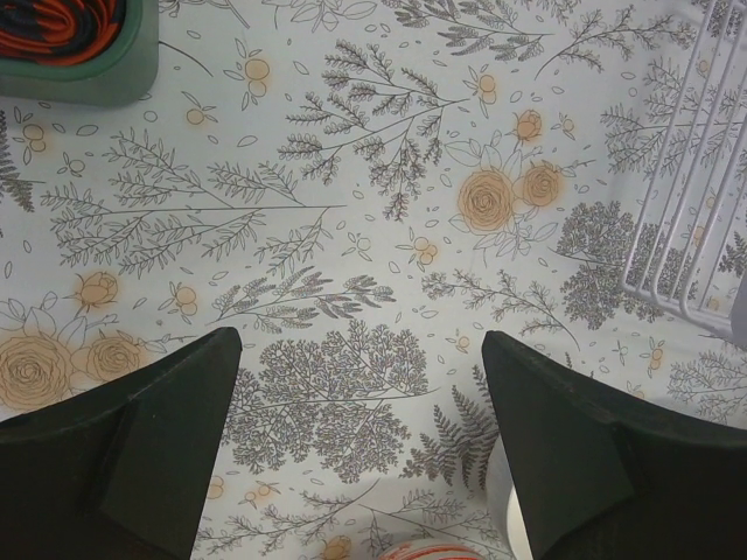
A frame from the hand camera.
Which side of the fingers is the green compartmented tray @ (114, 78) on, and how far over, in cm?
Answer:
9.7 to the left
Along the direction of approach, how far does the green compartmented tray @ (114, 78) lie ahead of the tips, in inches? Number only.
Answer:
3.7
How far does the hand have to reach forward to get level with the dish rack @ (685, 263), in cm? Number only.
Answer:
15.0
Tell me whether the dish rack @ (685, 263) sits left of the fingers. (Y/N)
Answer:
N.
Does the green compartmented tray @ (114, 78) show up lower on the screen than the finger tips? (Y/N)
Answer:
N.
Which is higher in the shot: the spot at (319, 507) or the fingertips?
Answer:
The fingertips.
